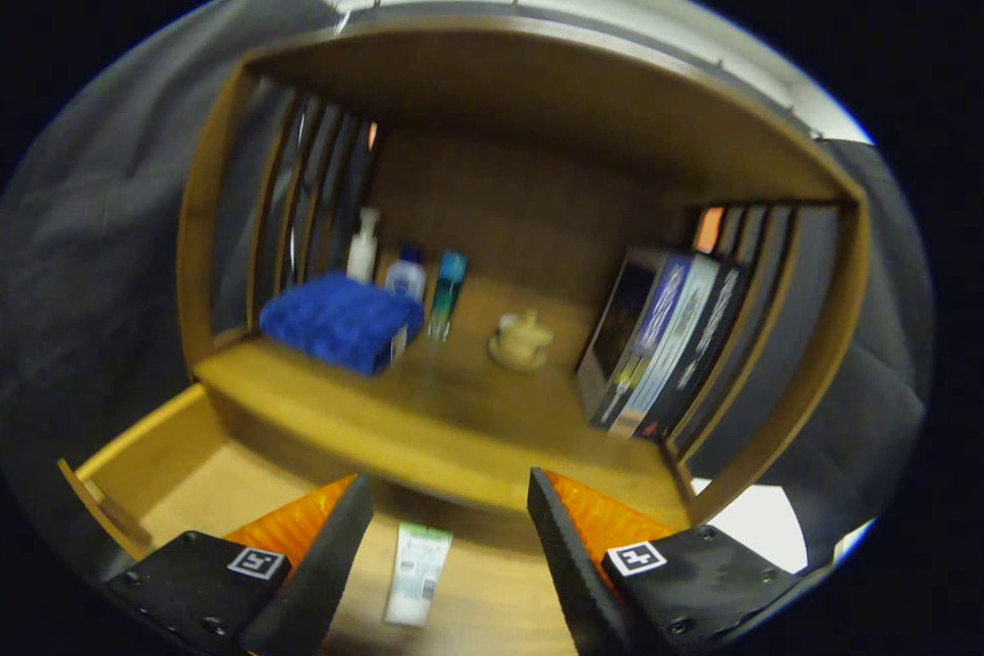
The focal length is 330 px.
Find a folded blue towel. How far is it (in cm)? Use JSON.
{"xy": [341, 320], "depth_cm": 39.6}
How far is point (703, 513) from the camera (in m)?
0.21
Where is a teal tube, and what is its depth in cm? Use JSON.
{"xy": [448, 289], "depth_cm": 52.0}
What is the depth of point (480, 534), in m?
0.31
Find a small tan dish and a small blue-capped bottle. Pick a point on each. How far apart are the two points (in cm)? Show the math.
Small tan dish: at (521, 340), depth ≈ 48.4 cm
Small blue-capped bottle: at (407, 272), depth ≈ 53.0 cm
Offset across the image ≈ 21.6 cm
Depth offset = 53.0 - 48.4 = 4.6 cm
Distance = sqrt(offset across the image^2 + depth offset^2) = sqrt(21.6^2 + 4.6^2) = 22.1 cm
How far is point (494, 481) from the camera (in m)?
0.27
